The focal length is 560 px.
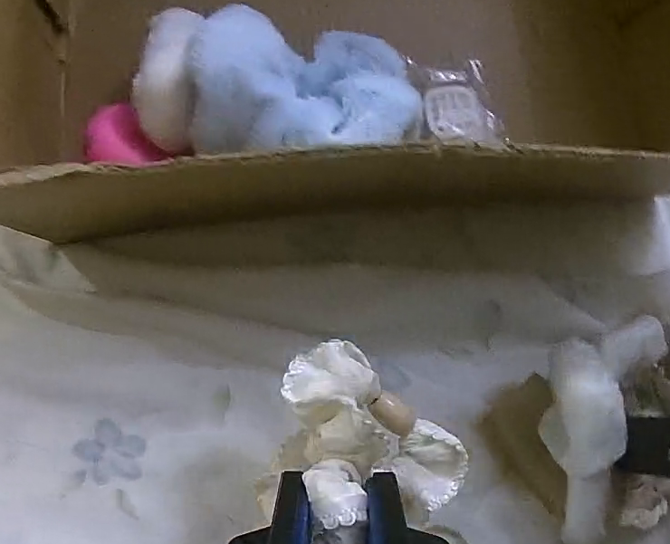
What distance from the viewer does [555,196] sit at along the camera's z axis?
217mm

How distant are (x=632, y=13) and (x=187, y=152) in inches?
9.14

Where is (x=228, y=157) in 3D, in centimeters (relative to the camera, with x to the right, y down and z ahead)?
(-2.3, -2.5, 11.8)

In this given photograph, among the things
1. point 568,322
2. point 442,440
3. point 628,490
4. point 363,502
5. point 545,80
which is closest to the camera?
point 363,502

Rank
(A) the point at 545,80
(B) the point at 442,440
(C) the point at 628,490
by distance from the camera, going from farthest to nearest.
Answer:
(A) the point at 545,80
(C) the point at 628,490
(B) the point at 442,440

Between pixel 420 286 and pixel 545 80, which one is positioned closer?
pixel 420 286

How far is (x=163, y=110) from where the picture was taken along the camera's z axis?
0.164 m

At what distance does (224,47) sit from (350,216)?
0.082m

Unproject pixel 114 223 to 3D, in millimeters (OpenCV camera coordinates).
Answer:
(-72, -17, 173)

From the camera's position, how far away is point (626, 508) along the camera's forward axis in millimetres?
160

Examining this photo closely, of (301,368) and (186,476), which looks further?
(186,476)

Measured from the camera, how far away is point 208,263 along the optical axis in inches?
7.66

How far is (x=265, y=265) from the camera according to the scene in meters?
0.197

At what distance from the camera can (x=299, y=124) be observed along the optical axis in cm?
16.5

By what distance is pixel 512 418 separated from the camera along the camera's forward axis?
0.602ft

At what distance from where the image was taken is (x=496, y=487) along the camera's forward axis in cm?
17.4

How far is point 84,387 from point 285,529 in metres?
0.105

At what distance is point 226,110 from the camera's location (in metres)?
0.158

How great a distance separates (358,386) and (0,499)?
0.411ft

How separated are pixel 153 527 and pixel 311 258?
0.107m

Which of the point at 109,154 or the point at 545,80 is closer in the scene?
the point at 109,154

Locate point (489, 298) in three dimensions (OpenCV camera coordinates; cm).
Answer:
(5.6, 0.9, 19.6)

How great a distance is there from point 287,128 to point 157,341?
0.081m
